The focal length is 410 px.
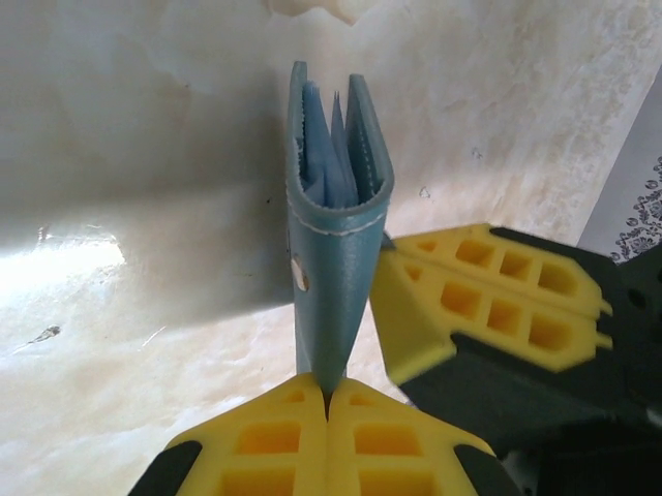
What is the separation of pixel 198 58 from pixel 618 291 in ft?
0.441

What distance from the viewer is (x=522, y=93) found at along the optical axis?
0.257 metres

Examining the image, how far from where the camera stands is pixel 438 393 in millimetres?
118

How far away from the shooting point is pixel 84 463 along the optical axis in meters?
0.137

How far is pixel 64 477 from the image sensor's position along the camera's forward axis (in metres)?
0.134

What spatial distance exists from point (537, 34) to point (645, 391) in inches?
8.63

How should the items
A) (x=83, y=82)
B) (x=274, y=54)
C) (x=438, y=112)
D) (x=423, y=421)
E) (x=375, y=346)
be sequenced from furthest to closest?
(x=375, y=346), (x=438, y=112), (x=274, y=54), (x=83, y=82), (x=423, y=421)

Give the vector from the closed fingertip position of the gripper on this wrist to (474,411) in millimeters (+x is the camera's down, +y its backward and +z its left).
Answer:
(12, -22, -42)

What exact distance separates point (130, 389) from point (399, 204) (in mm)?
145

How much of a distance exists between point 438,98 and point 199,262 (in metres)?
0.135

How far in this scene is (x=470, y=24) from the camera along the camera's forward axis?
18.6cm

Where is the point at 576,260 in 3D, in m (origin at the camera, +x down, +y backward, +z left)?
(0.003, -0.123, -0.077)

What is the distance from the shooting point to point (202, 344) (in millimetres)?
152

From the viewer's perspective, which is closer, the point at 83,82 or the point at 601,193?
the point at 83,82

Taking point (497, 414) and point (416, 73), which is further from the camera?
point (416, 73)

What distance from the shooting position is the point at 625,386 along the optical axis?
3.76 inches

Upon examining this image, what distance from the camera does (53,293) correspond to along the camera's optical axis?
0.107 meters

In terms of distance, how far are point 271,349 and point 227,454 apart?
0.407 feet

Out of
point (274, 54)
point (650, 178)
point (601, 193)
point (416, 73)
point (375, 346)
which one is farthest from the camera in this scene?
point (601, 193)

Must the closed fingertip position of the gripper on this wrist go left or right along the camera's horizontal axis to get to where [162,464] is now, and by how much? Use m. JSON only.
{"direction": "left", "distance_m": 0.024}

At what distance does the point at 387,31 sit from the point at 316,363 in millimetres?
130

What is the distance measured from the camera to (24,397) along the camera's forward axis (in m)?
0.113

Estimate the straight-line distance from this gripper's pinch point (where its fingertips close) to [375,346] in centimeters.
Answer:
17.0

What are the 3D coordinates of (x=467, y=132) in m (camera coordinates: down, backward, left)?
(-0.066, -0.227, -0.080)

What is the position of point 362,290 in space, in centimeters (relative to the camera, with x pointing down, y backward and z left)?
(0.7, -7.0, -0.7)

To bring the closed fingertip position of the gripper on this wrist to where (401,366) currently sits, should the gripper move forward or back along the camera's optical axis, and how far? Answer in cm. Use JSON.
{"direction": "forward", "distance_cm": 2.6}

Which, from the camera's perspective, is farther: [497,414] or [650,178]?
[650,178]
